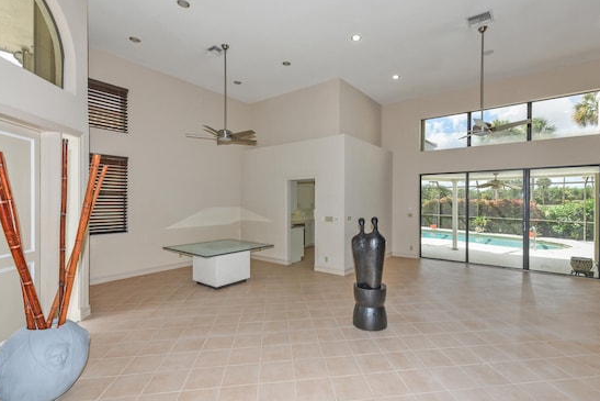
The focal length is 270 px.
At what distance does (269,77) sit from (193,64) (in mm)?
1499

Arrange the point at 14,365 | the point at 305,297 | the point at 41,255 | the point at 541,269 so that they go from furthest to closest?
the point at 541,269 → the point at 305,297 → the point at 41,255 → the point at 14,365

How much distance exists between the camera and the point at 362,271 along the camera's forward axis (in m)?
3.21

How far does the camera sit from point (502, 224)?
6027 millimetres

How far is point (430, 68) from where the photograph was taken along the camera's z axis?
5.41m

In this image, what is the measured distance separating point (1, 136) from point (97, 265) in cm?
301

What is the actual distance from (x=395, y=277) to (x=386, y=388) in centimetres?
345

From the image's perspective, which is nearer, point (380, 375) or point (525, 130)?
point (380, 375)

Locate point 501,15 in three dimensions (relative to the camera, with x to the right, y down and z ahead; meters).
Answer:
(2.89, -2.62, 3.74)

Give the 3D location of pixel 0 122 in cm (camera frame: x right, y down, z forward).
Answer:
(-280, -73, 278)

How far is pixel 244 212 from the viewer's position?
7386 mm

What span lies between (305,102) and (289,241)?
10.9ft

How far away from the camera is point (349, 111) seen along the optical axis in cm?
628

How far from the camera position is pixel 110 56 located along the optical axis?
17.4ft

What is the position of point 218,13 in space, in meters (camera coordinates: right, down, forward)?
(-1.14, -2.66, 4.04)

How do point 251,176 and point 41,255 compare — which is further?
point 251,176

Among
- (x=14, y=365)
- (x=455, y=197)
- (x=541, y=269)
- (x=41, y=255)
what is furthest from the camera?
(x=455, y=197)

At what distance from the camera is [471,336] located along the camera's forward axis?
116 inches

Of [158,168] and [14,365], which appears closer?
[14,365]

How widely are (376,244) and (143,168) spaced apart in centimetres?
494

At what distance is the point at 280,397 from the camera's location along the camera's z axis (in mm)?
2112

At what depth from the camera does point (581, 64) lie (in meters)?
4.98

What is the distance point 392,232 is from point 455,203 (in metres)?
1.78
